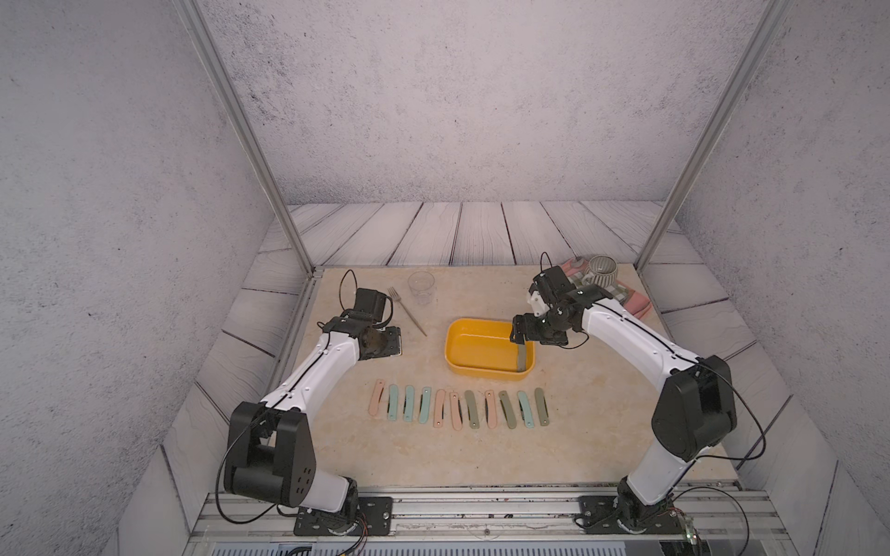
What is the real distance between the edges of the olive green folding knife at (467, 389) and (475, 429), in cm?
10.3
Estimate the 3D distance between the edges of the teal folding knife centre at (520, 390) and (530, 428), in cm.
9.5
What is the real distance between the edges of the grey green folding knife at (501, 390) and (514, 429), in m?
0.10
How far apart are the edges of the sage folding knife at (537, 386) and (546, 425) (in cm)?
10.2
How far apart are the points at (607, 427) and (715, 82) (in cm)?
86.9
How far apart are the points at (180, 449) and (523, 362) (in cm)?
79.8
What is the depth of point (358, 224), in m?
1.14
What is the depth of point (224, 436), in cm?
82.7
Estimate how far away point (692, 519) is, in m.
0.72
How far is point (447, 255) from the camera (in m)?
1.24
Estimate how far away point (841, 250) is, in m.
0.61
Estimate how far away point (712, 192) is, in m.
0.93
